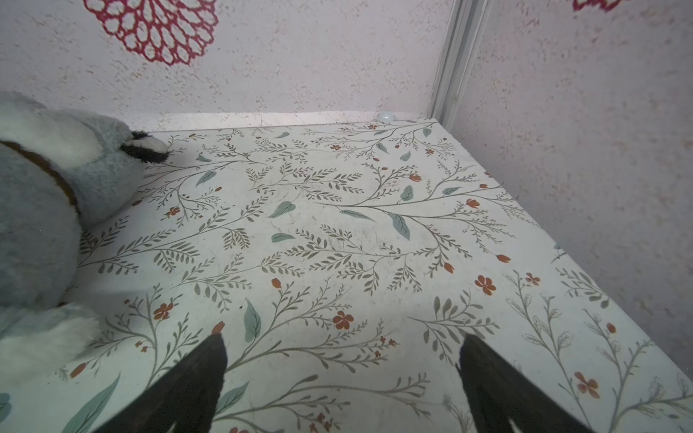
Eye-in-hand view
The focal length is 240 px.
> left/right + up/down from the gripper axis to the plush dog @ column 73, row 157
Shift 22.6 centimeters to the left and 3.7 centimeters up.
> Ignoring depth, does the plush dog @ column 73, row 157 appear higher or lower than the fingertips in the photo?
The plush dog @ column 73, row 157 is higher in the photo.
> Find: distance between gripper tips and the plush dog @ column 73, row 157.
26.5 centimeters in a straight line.
